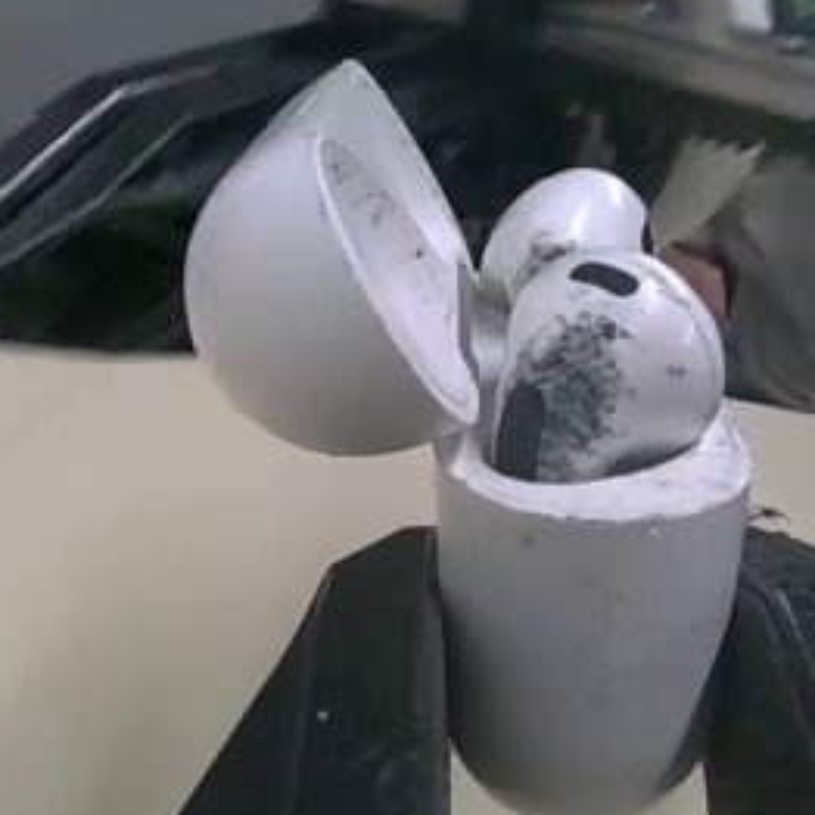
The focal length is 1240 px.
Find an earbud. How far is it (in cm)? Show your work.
Position in the image: (608, 393)
Edge pixels: (508, 367), (723, 367)
Span in pixels = 723 - 508 = 215 px
Physical span ≈ 1.3 cm
Depth = focal length · physical span / span in pixels = 1240 · 1.3 / 215 = 7.5 cm
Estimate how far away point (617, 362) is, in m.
0.07
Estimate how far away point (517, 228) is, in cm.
8.7
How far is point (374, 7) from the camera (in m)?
0.17
